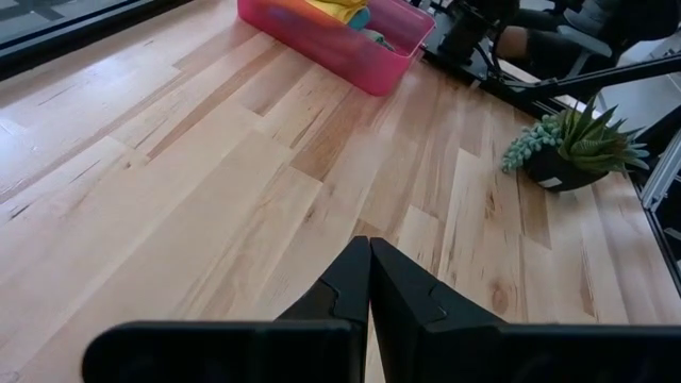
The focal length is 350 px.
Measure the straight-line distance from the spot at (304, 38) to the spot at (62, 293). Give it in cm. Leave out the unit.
37.9
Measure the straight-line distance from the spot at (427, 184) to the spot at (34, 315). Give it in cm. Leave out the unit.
34.4
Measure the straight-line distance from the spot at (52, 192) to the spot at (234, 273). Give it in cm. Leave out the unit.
14.1
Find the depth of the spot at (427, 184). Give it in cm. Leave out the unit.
38.9
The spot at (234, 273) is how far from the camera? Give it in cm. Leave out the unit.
25.2
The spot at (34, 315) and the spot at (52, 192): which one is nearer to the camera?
spot at (34, 315)
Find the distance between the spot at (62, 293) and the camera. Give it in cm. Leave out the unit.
20.8
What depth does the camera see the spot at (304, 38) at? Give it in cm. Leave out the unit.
45.1
